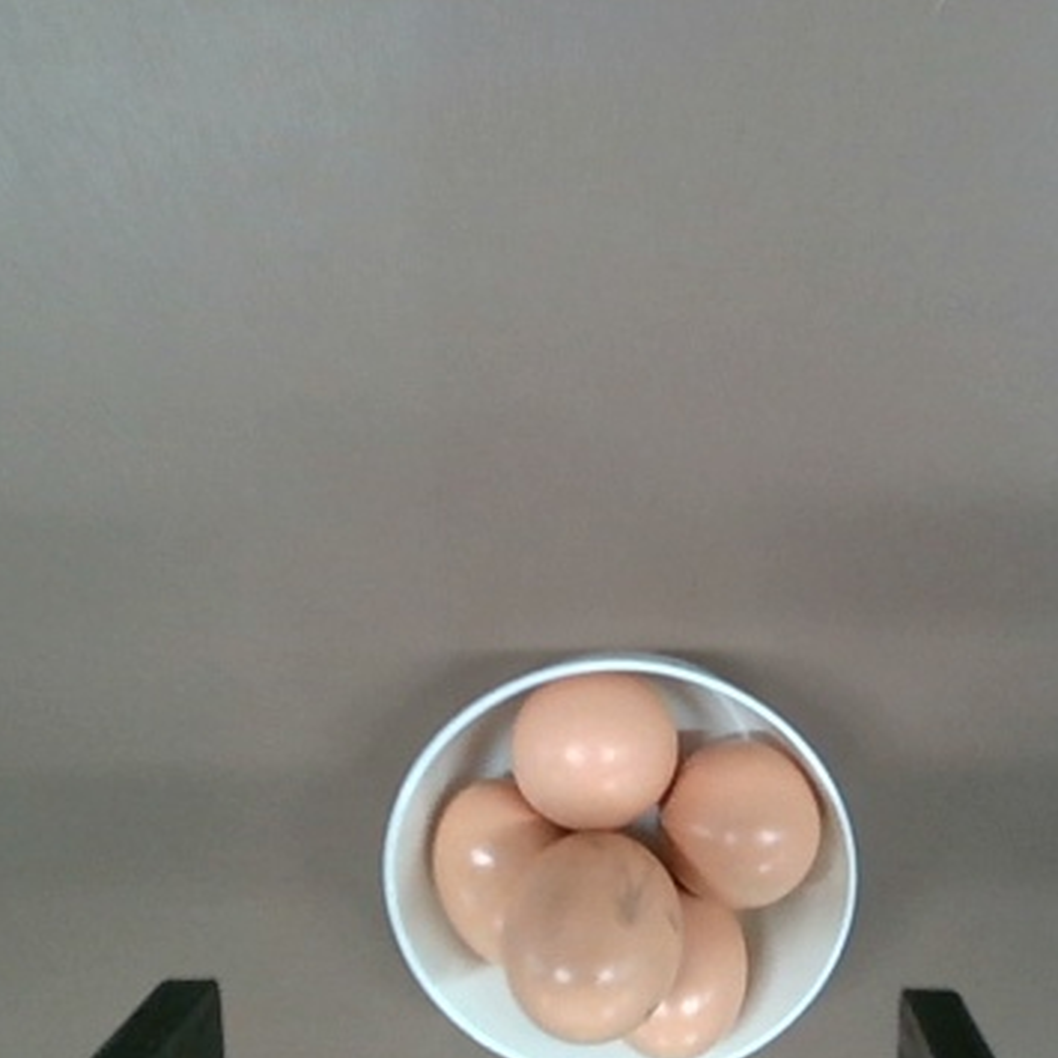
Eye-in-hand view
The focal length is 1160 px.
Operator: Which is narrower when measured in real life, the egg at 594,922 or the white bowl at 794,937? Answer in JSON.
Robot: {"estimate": "egg"}
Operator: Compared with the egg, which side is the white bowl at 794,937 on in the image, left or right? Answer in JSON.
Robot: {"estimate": "right"}
